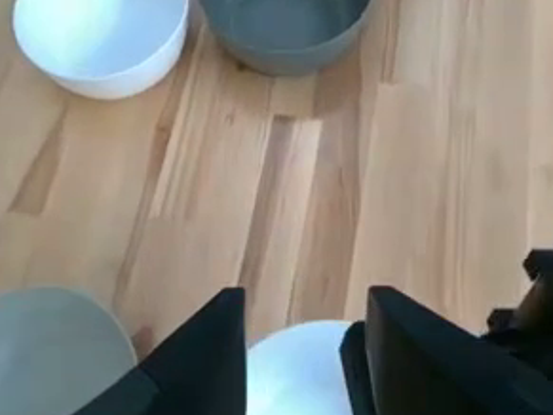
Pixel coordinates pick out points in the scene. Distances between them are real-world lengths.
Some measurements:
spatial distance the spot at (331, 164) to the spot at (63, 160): 9.4 inches.
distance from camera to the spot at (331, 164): 21.0 inches.
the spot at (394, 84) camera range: 22.0 inches.
